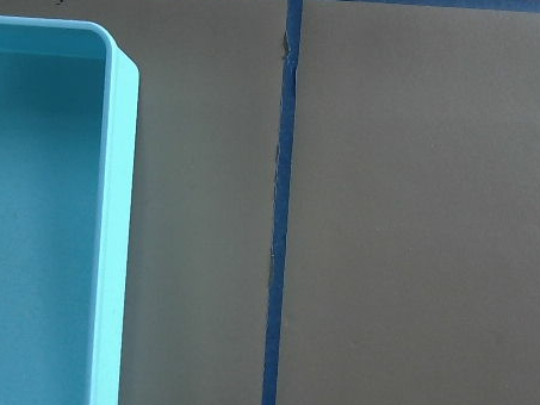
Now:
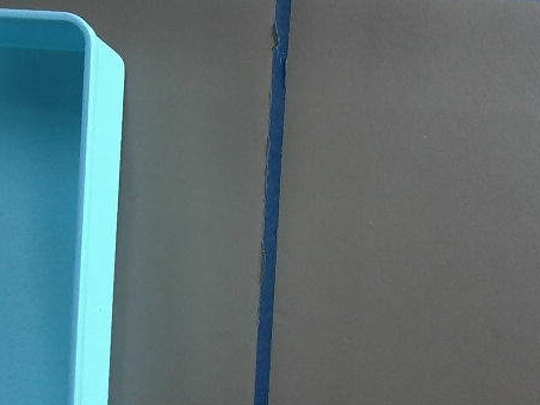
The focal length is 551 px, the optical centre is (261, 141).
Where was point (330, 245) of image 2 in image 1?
[338, 251]
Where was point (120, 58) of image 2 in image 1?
[136, 66]
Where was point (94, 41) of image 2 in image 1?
[114, 49]
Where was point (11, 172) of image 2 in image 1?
[26, 175]
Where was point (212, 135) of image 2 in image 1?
[224, 141]
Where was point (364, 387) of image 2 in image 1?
[369, 391]
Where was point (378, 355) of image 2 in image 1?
[384, 359]
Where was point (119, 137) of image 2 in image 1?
[133, 143]
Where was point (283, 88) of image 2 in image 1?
[293, 96]
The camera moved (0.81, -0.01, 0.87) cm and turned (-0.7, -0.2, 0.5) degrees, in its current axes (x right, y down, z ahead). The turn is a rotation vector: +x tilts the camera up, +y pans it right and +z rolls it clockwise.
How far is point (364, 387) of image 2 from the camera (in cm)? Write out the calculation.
Match in image 1: (369, 391)
Lens distortion: small
Corrected for the turn = (369, 391) rotated by (0.7, 0.2, -0.5) degrees = (373, 382)
Disparity in x = 373 - 364 = 9 px, too small to triangulate
Depth ~ 38.5 cm
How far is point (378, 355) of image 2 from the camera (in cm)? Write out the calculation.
Match in image 1: (384, 359)
Lens distortion: small
Corrected for the turn = (384, 359) rotated by (0.7, 0.2, -0.5) degrees = (387, 350)
Disparity in x = 387 - 378 = 9 px, too small to triangulate
Depth ~ 38.4 cm
